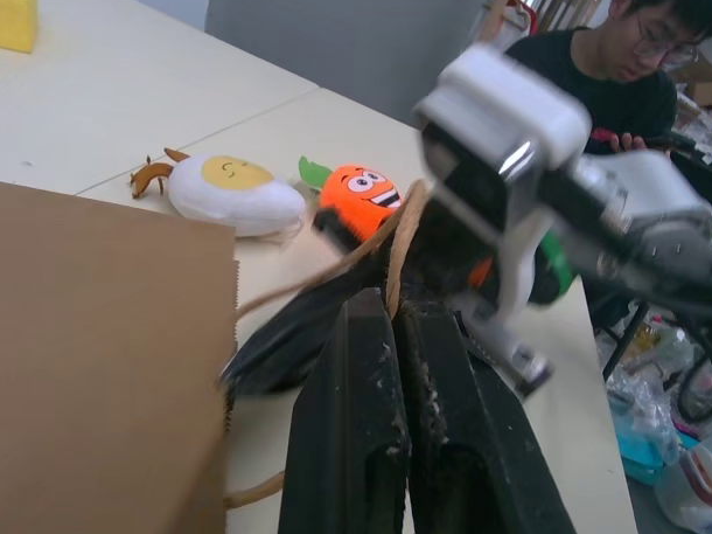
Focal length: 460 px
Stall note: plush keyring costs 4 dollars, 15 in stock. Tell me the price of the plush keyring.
The plush keyring costs 4 dollars.
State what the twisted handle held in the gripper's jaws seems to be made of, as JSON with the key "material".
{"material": "twisted paper cord or rope"}
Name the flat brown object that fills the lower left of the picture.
A brown paper bag
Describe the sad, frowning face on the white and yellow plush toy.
The face on the white and yellow plush toy is actually smiling, not frowning.
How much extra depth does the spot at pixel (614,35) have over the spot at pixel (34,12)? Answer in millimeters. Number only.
448
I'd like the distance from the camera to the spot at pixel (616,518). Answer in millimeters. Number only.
263
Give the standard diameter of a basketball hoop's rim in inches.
18 inches
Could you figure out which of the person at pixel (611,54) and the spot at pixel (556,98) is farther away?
person at pixel (611,54)
